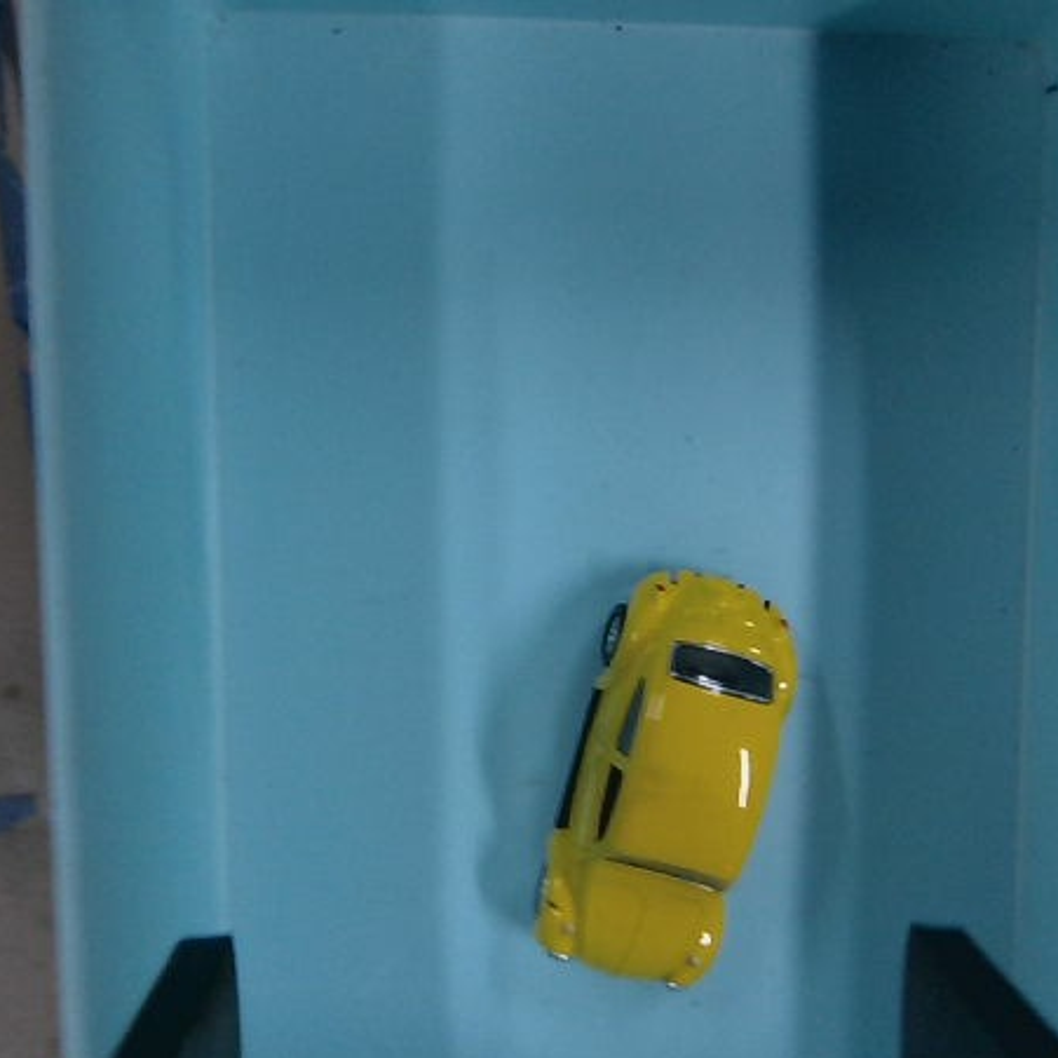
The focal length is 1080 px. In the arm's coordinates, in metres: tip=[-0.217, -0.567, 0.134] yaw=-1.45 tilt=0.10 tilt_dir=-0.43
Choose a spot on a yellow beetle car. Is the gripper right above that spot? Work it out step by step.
Yellow beetle car: pixel (674, 768)
Going straight down, the gripper lands at: (506, 778)
Offset right in the picture ≈ 0.037 m
Offset up in the picture ≈ 0.010 m
Picture right, in the arm's axes = (cos(yaw), sin(yaw)) = (cos(-1.45), sin(-1.45)) = (0.121, -0.993)
Picture up, in the arm's axes = (-sin(yaw), cos(yaw)) = (0.993, 0.121)
Move = offset right × picture right + offset up × picture up = 0.037 × (0.121, -0.993) + 0.010 × (0.993, 0.121) = (0.014, -0.036) m
Target = tip + move = (-0.217, -0.567) + (0.014, -0.036) = (-0.203, -0.603) m
Length of the move = √(0.014² + (-0.036)²) = 0.039 m
Lined up (within 0.02 m)? 0.039 ≥ 0.02, so no
